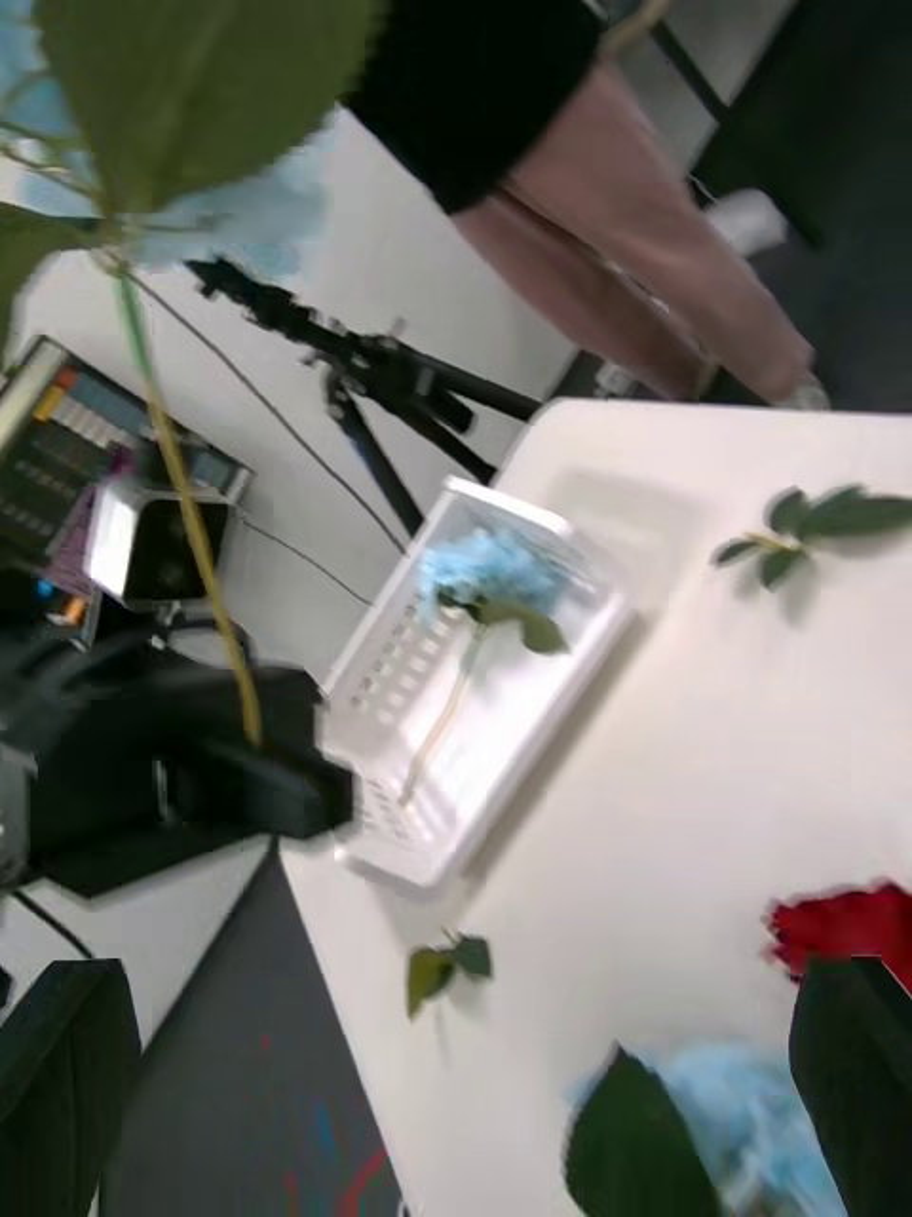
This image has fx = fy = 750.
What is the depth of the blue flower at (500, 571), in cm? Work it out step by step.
True size ≈ 14.8 cm
Edge pixels: (420, 571), (561, 571)
Size in the image = 561 − 420 = 141 px
Distance = focal length × true size ÷ size in the image = 750 × 14.8 ÷ 141 = 78.7 cm
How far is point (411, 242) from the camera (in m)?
2.381
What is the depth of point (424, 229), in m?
2.385
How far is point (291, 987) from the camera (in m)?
2.218
